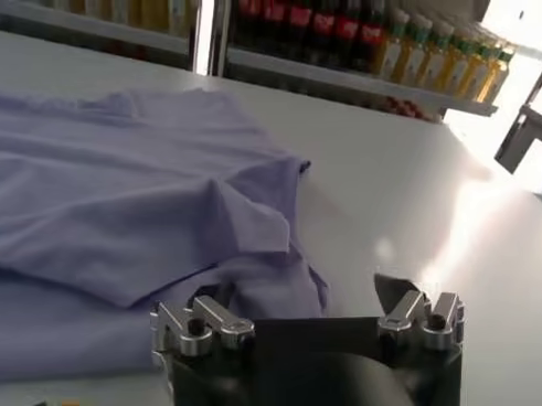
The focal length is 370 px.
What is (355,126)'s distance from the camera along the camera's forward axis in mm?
539

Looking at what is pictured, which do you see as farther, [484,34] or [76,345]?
[484,34]

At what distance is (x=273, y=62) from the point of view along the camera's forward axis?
1074 mm

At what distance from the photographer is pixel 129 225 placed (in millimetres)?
246

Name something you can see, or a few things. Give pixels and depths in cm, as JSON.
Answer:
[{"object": "folded sleeve", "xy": [237, 221], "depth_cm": 26.6}]

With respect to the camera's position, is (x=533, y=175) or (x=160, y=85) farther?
(x=533, y=175)

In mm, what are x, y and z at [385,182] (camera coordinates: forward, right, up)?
(409, 131, 23)

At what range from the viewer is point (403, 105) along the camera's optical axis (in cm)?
133.1

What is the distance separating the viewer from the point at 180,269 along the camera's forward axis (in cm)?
25.9

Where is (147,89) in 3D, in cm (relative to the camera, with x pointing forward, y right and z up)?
(48.0, -15.7, 14.4)

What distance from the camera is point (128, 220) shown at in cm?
24.8

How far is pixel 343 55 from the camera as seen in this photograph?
1091 mm

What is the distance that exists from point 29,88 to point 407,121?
1.741ft

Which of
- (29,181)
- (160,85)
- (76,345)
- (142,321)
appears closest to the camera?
(76,345)

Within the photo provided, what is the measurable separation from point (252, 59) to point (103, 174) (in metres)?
0.856

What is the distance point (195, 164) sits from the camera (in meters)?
0.353

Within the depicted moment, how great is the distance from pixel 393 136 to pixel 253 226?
0.354m

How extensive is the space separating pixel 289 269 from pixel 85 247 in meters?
0.130
